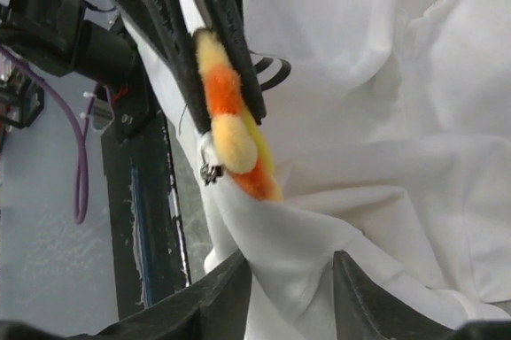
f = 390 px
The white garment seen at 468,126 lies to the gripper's right.
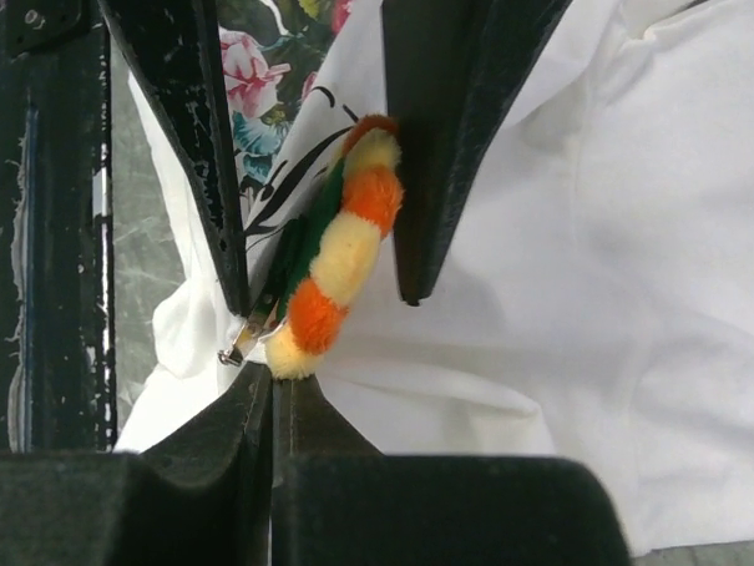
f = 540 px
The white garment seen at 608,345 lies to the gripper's right.
